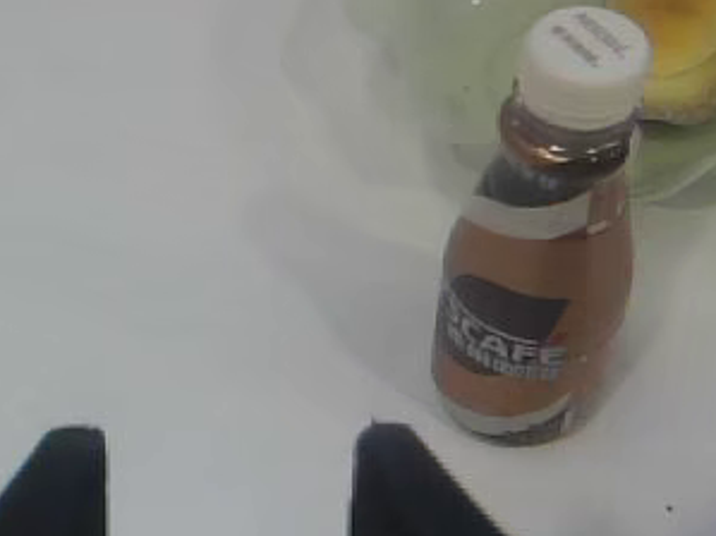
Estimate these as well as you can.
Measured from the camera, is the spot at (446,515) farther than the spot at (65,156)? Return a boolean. False
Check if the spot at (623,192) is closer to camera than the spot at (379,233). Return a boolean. True
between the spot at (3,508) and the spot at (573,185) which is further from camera The spot at (573,185)
